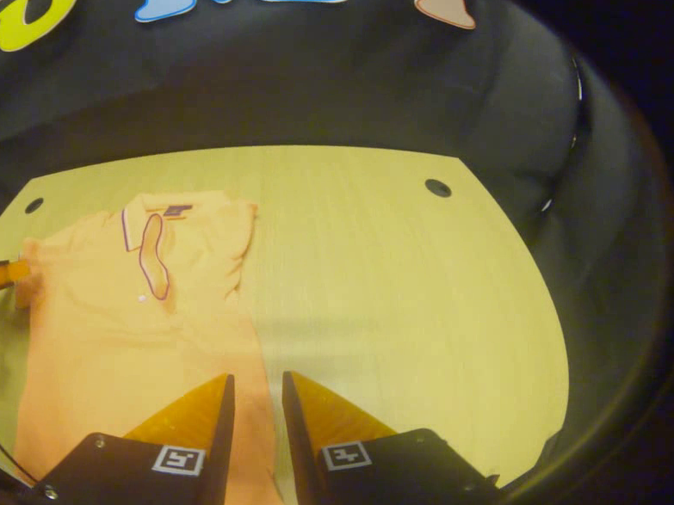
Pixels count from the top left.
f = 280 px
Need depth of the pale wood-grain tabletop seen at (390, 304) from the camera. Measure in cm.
Approximately 29.7cm
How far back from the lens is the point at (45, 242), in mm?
Approximately 258mm
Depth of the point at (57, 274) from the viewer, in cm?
Approximately 22.9cm
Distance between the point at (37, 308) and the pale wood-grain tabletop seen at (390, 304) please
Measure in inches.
Approximately 17.5in
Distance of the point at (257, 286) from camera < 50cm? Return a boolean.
True
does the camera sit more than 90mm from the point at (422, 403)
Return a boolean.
True
